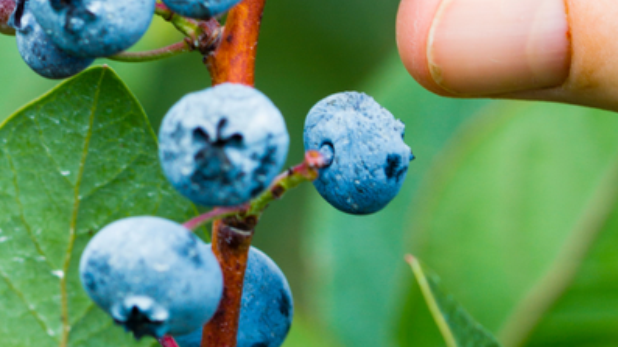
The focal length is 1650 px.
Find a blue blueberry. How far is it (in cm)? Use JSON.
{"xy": [151, 276], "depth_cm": 15.6}
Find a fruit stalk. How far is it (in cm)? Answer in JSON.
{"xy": [235, 265], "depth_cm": 16.6}
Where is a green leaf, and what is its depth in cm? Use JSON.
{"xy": [31, 310], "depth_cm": 18.6}
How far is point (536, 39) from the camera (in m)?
0.220
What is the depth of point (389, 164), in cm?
17.6
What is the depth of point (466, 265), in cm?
26.4
